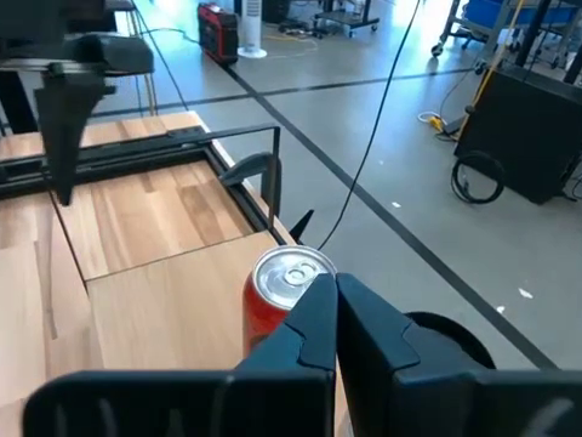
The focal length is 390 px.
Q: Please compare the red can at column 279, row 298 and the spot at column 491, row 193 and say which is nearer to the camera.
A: The red can at column 279, row 298.
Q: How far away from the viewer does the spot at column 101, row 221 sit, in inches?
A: About 20.5 inches.
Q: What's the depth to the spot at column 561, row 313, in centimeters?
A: About 155.5 centimeters.
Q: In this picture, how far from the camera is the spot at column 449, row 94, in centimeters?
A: About 334.8 centimeters.
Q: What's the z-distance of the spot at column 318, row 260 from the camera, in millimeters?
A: About 257 millimeters.
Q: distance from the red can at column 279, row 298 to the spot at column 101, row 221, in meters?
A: About 0.379 meters.
